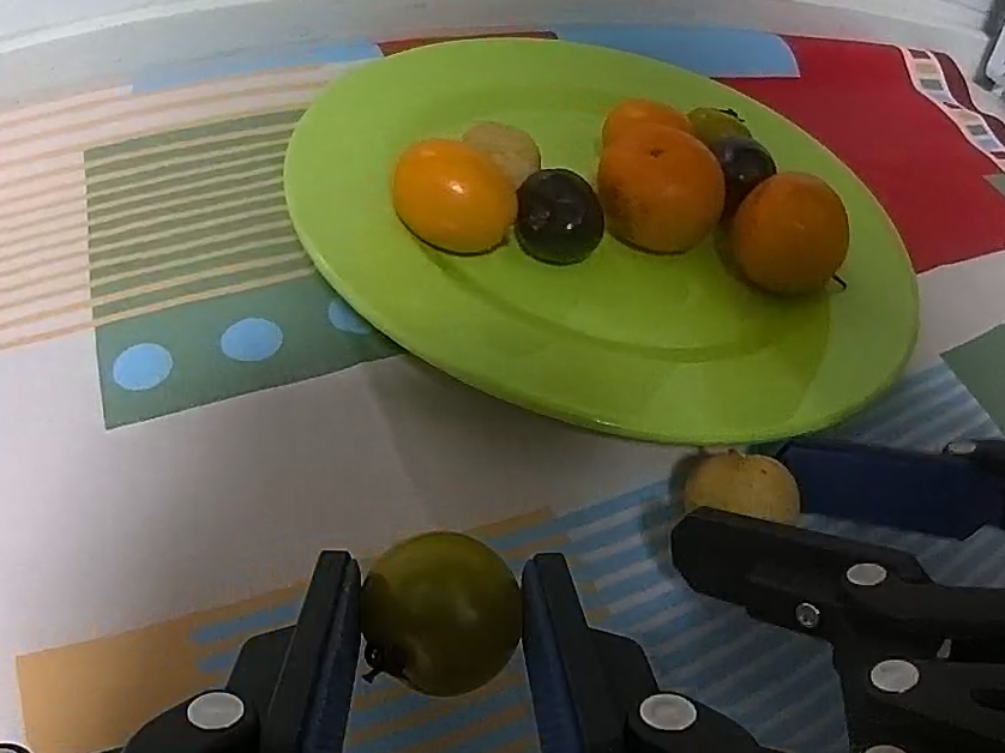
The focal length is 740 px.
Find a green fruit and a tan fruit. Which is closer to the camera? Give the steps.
Green fruit: at (441, 610), depth ≈ 11.2 cm
Tan fruit: at (503, 148), depth ≈ 22.4 cm
Compare the depths: 11.2 < 22.4
Closer to the camera: green fruit
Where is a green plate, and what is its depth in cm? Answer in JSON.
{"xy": [688, 389], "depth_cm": 18.2}
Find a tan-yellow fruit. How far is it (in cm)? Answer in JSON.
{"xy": [742, 485], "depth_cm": 15.3}
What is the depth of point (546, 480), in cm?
17.6
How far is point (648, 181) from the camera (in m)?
0.211
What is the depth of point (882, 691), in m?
0.077
